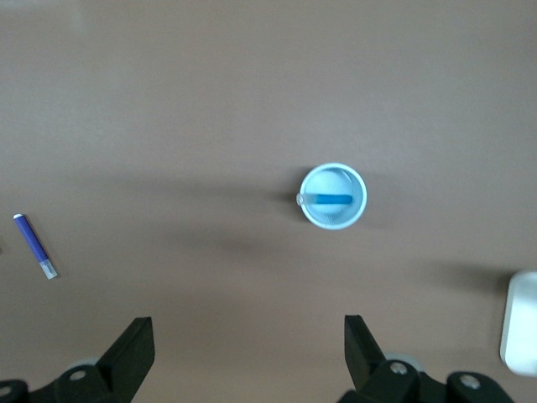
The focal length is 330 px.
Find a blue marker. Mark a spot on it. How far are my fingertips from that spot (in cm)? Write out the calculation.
Where the fingertips would meet: at (249, 321), depth ≈ 16.4 cm
Blue marker: at (21, 222), depth ≈ 58.6 cm
Forward = object depth - fingertip depth = 58.6 - 16.4 = 42.2 cm
Right of the fingertips ≈ -44.3 cm
Down from the fingertips ≈ -2.5 cm
Distance = √(forward² + right² + down²) = √(42.2² + (-44.3)² + (-2.5)²) = 61.2 cm
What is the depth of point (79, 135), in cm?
56.6
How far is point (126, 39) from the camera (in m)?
0.537
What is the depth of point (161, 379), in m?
0.609
